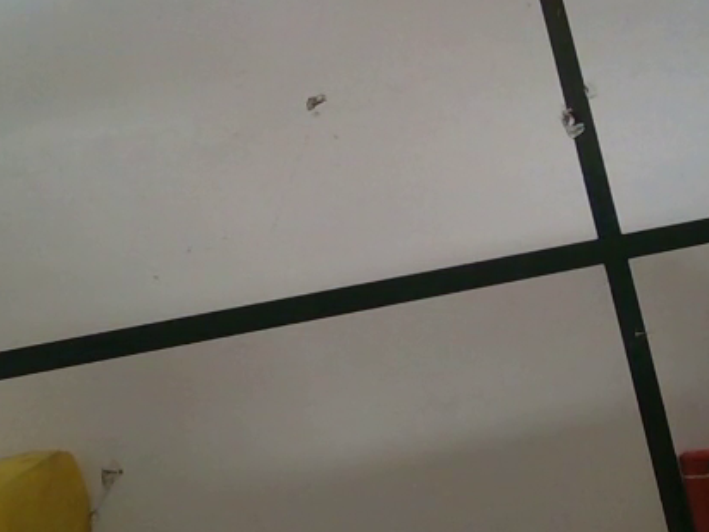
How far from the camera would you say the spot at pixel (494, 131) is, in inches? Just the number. 4.2
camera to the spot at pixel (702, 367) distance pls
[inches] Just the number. 4.0
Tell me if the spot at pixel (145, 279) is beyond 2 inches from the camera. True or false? True
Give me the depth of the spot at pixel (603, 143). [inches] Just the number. 4.2
